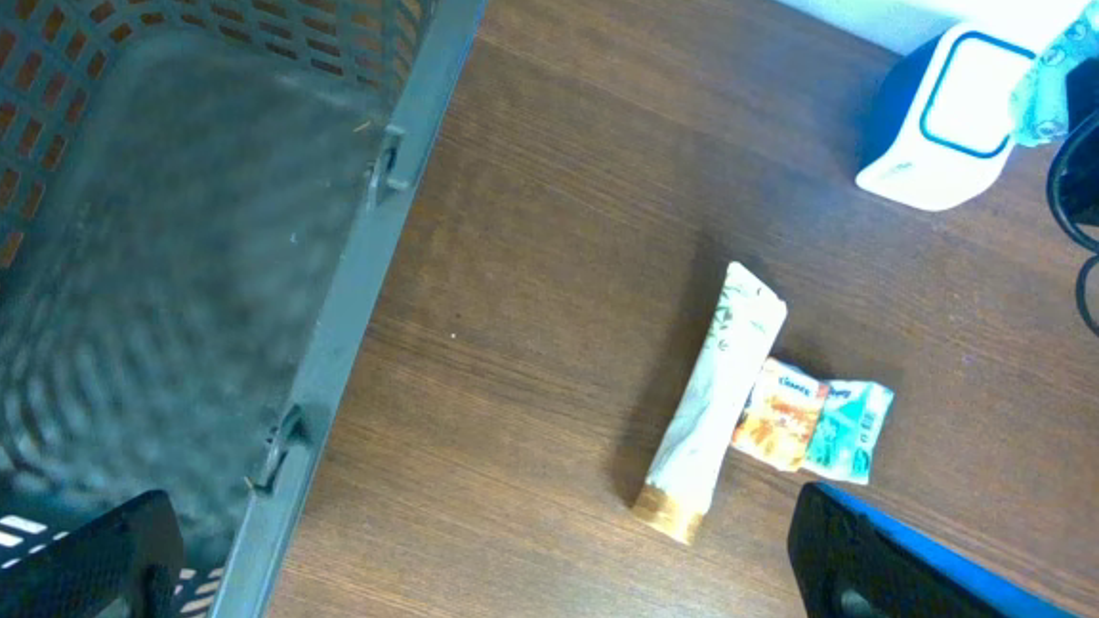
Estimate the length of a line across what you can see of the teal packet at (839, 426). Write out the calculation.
Real span: about 4.4 cm
Edges: (820, 421), (876, 438)
Span in the image = sqrt((876 - 820)^2 + (438 - 421)^2) = 59 px
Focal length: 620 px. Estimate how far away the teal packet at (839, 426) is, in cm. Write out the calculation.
Distance = focal length * real span / span in the image = 620 * 4.4 / 59 = 46.2 cm
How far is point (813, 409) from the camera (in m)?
0.481
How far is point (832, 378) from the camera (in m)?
0.519
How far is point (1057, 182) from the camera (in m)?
0.363
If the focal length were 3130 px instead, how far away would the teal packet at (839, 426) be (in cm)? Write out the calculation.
Distance = focal length * real span / span in the image = 3130 * 4.4 / 59 = 233.4 cm
